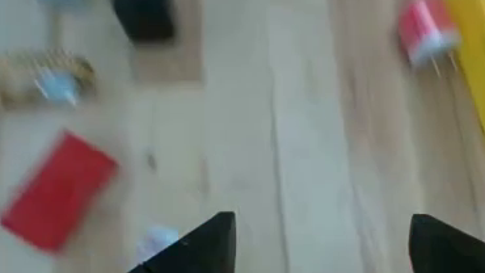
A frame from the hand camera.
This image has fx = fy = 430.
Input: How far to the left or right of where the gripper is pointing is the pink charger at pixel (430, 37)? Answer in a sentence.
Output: The lateral offset of the pink charger at pixel (430, 37) from the gripper fingertips is 7.9 cm to the right.
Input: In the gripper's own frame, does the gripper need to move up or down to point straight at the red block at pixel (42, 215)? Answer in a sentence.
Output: In the gripper's own frame, the vertical direction toward the red block at pixel (42, 215) is down.
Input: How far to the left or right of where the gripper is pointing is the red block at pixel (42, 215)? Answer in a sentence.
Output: The lateral offset of the red block at pixel (42, 215) from the gripper fingertips is 14.2 cm to the left.
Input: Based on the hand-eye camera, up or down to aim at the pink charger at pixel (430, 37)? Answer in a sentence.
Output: To point straight at the pink charger at pixel (430, 37), the robot's hand shifts in its camera picture up.
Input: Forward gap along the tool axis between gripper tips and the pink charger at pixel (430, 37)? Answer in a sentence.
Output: The forward distance from the fingertips along the gripper's axis to the pink charger at pixel (430, 37) is 17.7 cm.
